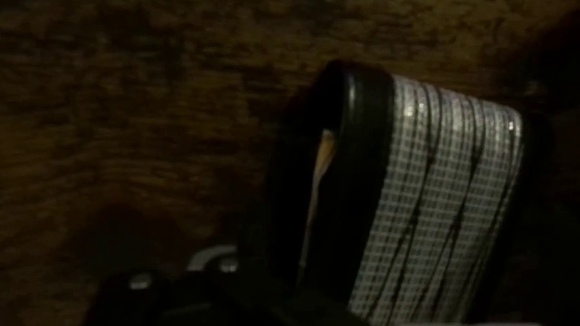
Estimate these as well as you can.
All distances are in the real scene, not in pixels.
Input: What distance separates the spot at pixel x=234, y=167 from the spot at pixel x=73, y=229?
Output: About 50 mm
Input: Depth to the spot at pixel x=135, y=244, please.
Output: About 155 mm
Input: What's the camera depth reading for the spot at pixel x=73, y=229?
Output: About 148 mm
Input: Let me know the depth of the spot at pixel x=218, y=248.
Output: About 151 mm
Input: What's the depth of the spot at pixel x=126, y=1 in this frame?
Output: About 140 mm
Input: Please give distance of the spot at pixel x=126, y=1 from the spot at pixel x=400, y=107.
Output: About 82 mm
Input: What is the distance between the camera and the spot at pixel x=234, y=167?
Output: About 160 mm
